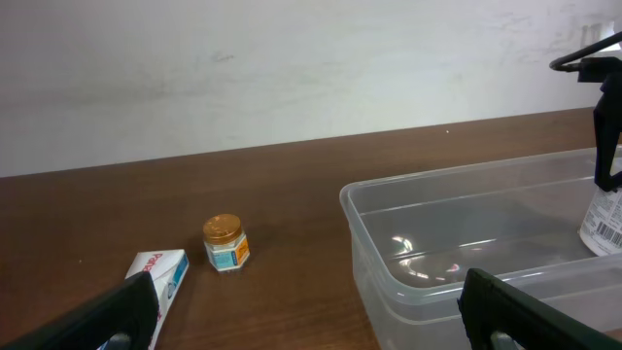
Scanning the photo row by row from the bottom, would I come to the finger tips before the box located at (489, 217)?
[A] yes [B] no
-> A
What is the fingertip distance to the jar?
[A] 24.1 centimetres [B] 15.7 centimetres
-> A
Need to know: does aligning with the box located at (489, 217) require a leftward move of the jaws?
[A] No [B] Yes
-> A
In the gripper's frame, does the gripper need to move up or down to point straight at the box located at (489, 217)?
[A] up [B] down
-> B
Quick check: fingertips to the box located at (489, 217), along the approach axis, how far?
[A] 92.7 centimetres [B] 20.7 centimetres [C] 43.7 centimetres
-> B
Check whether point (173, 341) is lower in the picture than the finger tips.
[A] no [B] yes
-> B
